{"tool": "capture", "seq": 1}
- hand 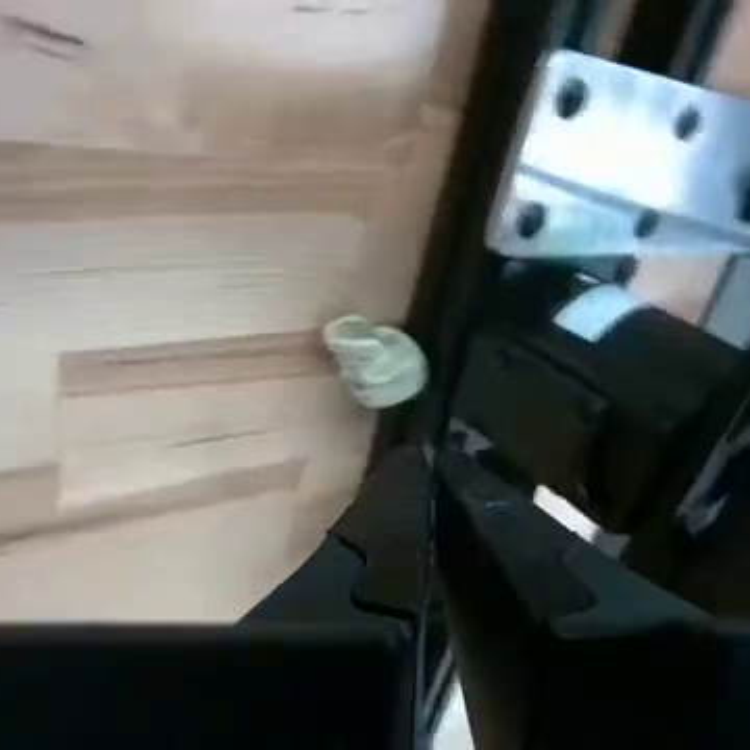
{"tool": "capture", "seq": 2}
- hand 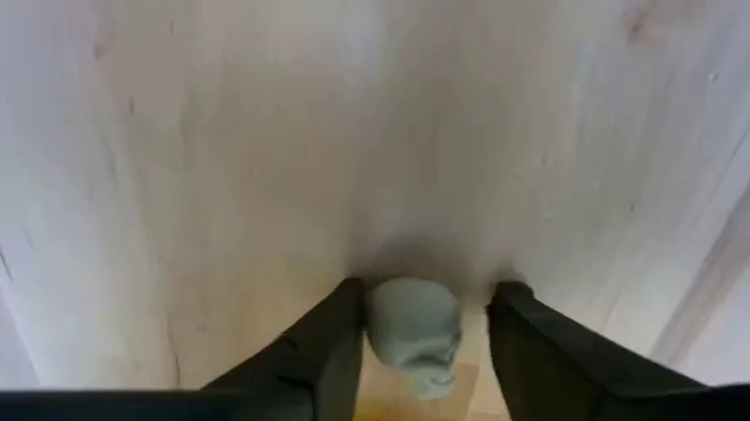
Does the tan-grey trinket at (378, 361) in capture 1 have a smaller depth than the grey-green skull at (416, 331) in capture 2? No
